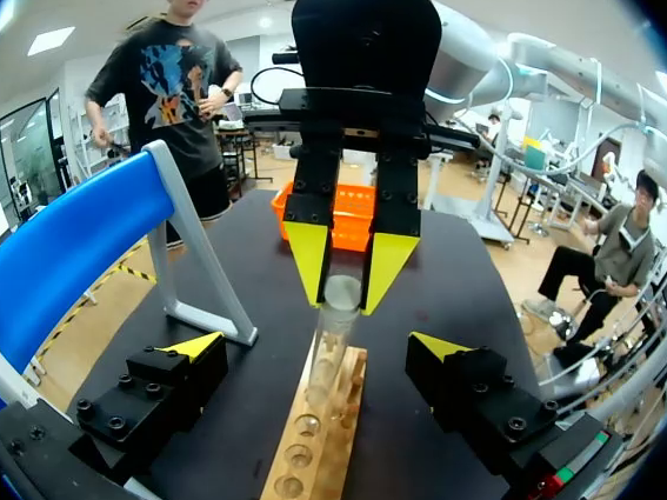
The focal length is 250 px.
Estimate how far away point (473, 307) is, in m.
0.38
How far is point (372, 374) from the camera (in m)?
0.29
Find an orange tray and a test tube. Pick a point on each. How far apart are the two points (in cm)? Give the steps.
Orange tray: pixel (355, 200), depth ≈ 58.6 cm
Test tube: pixel (340, 310), depth ≈ 10.6 cm
Gap across the image ≈ 16.1 cm
Depth gap = 58.6 − 10.6 = 48.0 cm
Total distance = √(gap across the image² + depth gap²) = √(16.1² + 48.0²) = 50.6 cm
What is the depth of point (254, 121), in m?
0.13
